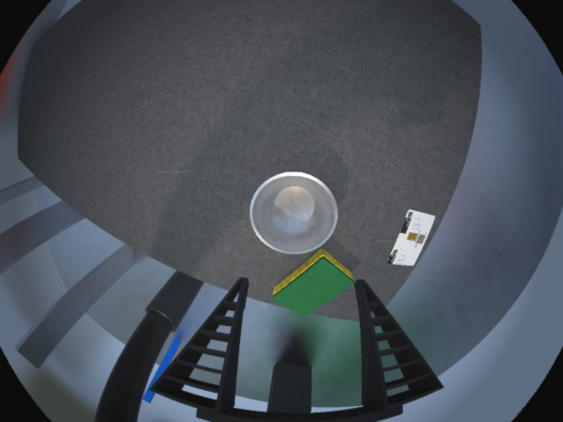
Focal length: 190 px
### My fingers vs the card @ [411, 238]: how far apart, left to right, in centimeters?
Laterally, the card @ [411, 238] lies away from the gripper tips by 16.7 cm to the right.

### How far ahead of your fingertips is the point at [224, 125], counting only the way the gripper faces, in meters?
The forward offset of the point at [224, 125] from the gripper's fingertips along the gripper's pointing direction is 0.161 m.

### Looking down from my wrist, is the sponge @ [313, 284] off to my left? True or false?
false

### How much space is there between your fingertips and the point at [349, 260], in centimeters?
The point at [349, 260] sits 16.6 cm from the gripper's fingertips.

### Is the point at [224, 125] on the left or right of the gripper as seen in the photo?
To bring the tool in line with the point at [224, 125], nudge it left.

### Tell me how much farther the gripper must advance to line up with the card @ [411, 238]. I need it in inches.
The along-axis distance from the fingertips to the card @ [411, 238] works out to 4.0 in.

